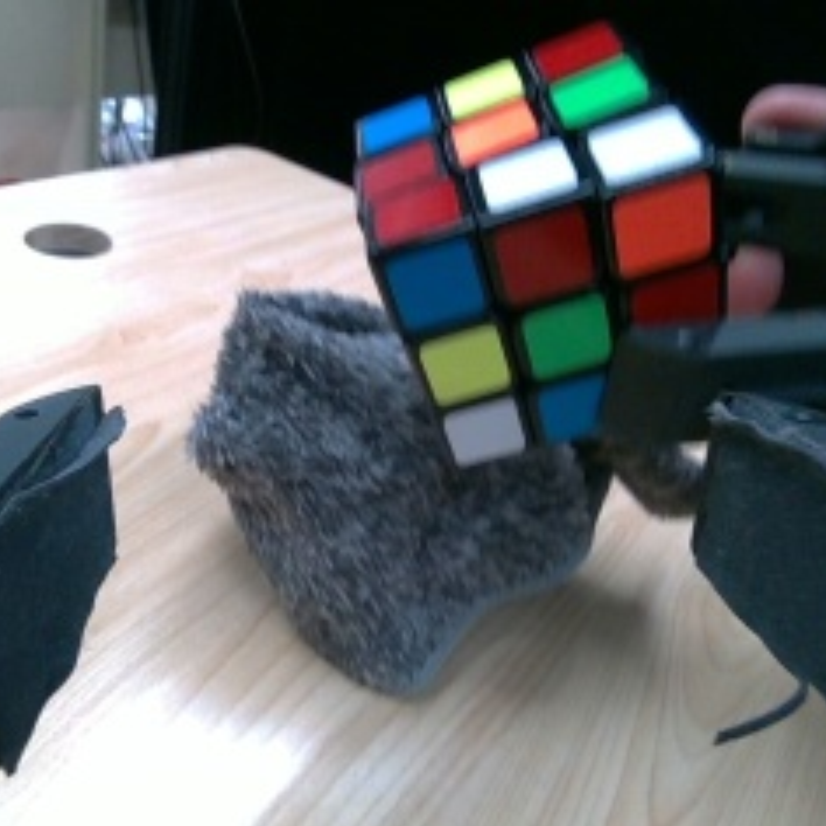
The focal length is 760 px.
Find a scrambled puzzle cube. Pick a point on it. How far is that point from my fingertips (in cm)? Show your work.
Where the fingertips would meet: pixel (393, 470), depth ≈ 11.4 cm
Scrambled puzzle cube: pixel (533, 169), depth ≈ 13.5 cm
Ahead = object depth − fingertip depth = 13.5 − 11.4 = 2.1 cm
Right of the fingertips ≈ 2.7 cm
Down from the fingertips ≈ -5.2 cm
Total distance = √(ahead² + right² + down²) = √(2.1² + 2.7² + (-5.2)²) = 6.2 cm
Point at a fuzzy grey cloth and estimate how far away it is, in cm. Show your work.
Pixel: (397, 540)
Edge pixels: (216, 386), (508, 596)
Apparent span = √((508 − 216)² + (596 − 386)²) = 360 px
Real span ≈ 10.8 cm
Depth = focal length × real span ÷ apparent span = 760 × 10.8 ÷ 360 = 22.8 cm
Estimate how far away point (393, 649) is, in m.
0.221
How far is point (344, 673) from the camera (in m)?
0.233
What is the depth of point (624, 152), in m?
0.131
